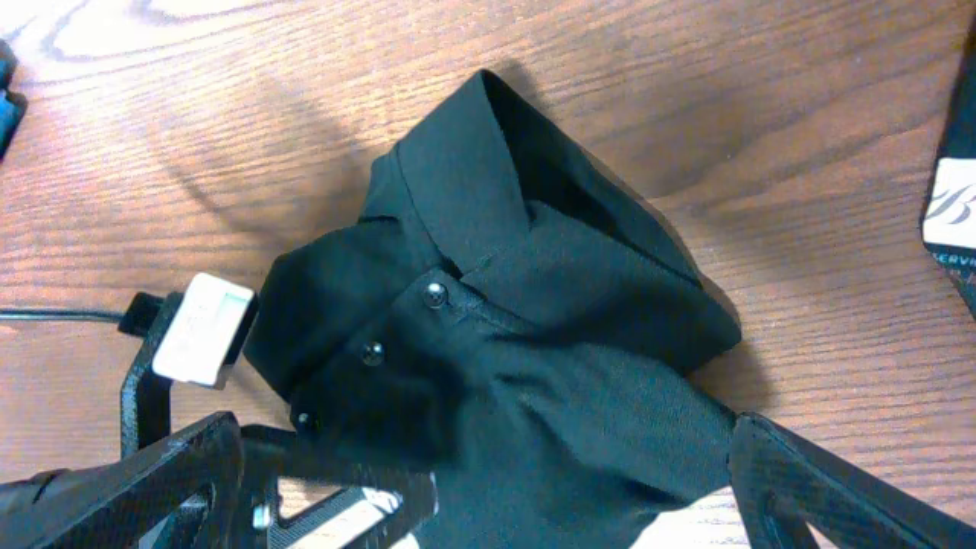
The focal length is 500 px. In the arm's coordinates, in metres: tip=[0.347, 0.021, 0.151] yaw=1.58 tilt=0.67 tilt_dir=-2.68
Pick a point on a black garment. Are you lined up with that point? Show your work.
Black garment: pixel (516, 391)
Where the gripper would land, going straight down: (585, 395)
Error right in the image ≈ -0.033 m
Error up in the image ≈ 0.001 m
Image right, in the arm's axes = (cos(yaw), sin(yaw)) = (cos(1.58), sin(1.58)) = (-0.009, 1.000)
Image up, in the arm's axes = (-sin(yaw), cos(yaw)) = (-1.000, -0.009)
Move = error right × image right + error up × image up = -0.033 × (-0.009, 1.000) + 0.001 × (-1.000, -0.009) = (-0.001, -0.033) m
Target = tip + move = (0.347, 0.021) + (-0.001, -0.033) = (0.346, -0.012) m
Distance to move = √((-0.001)² + (-0.033)²) = 0.033 m
Lined up (within 0.02 m)? 0.033 ≥ 0.02, so no
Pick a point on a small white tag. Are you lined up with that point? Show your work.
Small white tag: pixel (188, 360)
Where the gripper would land, going straight down: (585, 395)
Error right in the image ≈ -0.140 m
Error up in the image ≈ 0.014 m
Image right, in the arm's axes = (cos(yaw), sin(yaw)) = (cos(1.58), sin(1.58)) = (-0.009, 1.000)
Image up, in the arm's axes = (-sin(yaw), cos(yaw)) = (-1.000, -0.009)
Move = error right × image right + error up × image up = -0.140 × (-0.009, 1.000) + 0.014 × (-1.000, -0.009) = (-0.013, -0.140) m
Target = tip + move = (0.347, 0.021) + (-0.013, -0.140) = (0.334, -0.119) m
Distance to move = √((-0.013)² + (-0.140)²) = 0.141 m
Lined up (within 0.02 m)? 0.141 ≥ 0.02, so no
